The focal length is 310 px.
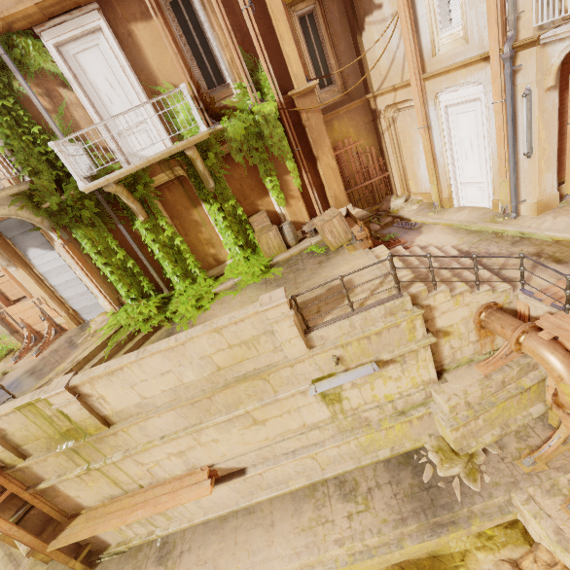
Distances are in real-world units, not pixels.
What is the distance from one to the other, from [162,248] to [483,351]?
9.97m

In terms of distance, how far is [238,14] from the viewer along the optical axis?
8874 millimetres

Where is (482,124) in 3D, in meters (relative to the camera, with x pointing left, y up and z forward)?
(-5.95, 4.83, 9.13)

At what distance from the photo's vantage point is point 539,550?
6553 mm

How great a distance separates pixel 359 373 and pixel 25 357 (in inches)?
458

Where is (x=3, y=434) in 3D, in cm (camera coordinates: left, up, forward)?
(664, -352, 759)

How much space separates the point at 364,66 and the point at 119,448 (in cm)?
1443

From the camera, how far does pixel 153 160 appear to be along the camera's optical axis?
8112 mm

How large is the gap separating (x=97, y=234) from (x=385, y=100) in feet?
36.0

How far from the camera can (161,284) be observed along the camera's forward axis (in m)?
11.0

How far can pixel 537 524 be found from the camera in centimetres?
637

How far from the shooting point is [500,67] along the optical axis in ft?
25.1

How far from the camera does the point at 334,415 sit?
8.11 meters

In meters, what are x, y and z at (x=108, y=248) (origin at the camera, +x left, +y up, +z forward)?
(5.62, 1.17, 10.10)

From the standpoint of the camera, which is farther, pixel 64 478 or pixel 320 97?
pixel 320 97

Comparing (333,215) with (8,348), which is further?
(8,348)

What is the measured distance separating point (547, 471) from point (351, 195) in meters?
10.7

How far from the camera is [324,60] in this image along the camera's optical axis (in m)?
11.6

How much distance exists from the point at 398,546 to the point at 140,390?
23.1 ft

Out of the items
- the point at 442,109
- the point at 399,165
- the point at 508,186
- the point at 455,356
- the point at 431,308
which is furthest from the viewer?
the point at 399,165

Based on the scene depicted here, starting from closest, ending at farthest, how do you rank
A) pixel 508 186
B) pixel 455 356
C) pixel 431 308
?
1. pixel 431 308
2. pixel 455 356
3. pixel 508 186

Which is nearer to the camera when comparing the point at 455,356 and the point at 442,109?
the point at 455,356

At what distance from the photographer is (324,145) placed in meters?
10.5
